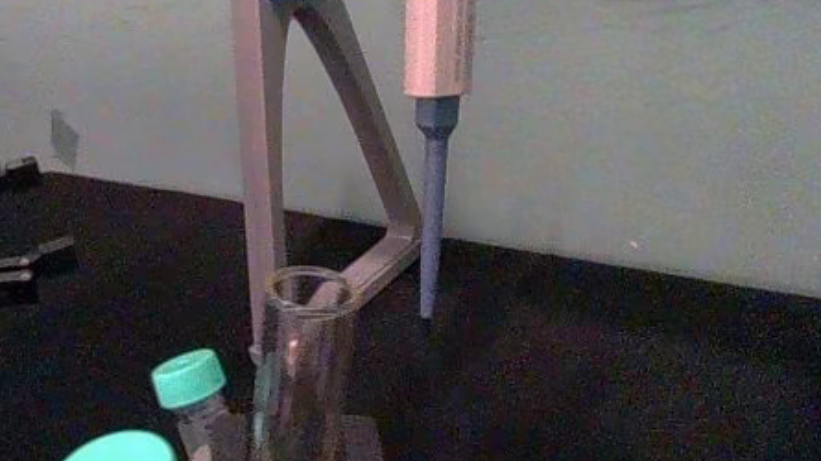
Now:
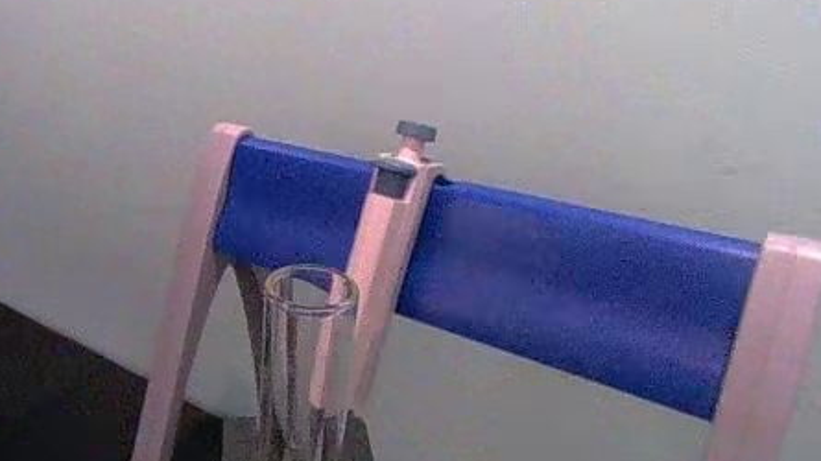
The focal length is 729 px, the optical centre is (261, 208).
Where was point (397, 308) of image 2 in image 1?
out of view
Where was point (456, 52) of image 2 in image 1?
out of view
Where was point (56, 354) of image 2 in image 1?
[168, 208]
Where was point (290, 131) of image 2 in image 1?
out of view
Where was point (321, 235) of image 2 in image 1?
out of view
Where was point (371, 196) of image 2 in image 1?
out of view
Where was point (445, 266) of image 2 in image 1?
out of view
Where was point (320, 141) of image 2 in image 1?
out of view
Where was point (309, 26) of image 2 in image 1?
out of view
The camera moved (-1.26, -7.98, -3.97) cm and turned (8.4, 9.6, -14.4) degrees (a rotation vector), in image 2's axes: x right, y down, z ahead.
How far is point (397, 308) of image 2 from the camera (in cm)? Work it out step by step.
Same point in image 1: out of view, so can't triangulate
Estimated depth ≈ 34.6 cm
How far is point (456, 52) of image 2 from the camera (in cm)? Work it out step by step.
Same point in image 1: out of view, so can't triangulate
Estimated depth ≈ 43.7 cm
